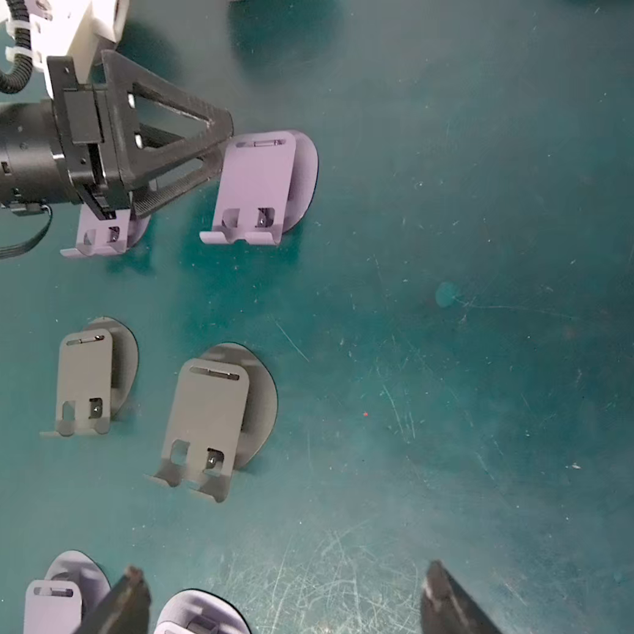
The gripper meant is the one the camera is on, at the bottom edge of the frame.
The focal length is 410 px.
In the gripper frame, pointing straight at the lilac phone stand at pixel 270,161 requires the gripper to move up.
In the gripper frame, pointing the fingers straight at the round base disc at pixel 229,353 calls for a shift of 43mm to the left and 47mm down.
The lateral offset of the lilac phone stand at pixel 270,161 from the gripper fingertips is 13mm to the left.
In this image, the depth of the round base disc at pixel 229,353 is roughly 309mm.
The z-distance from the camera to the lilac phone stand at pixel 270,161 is 306mm.
